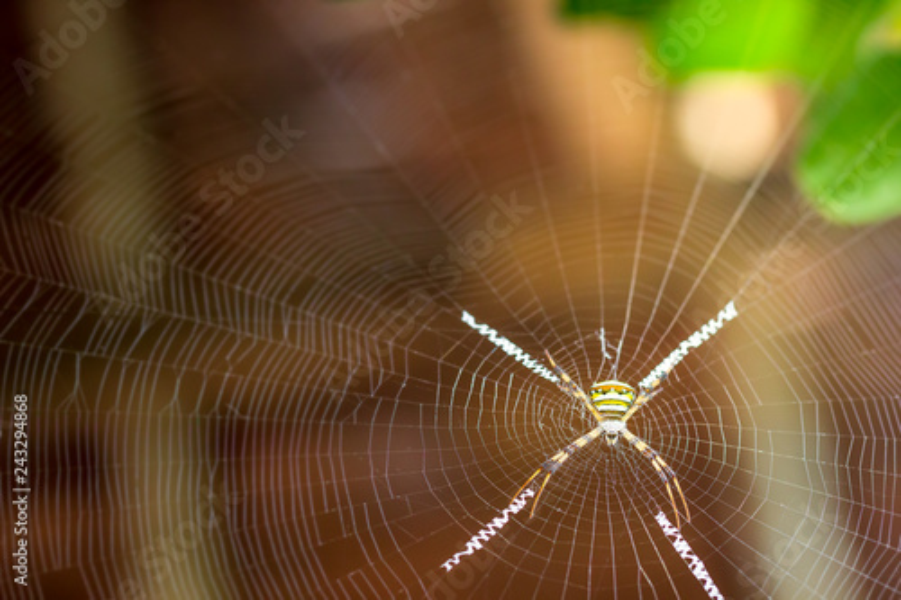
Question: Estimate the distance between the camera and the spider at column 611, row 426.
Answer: Somewhere near 23.0cm.

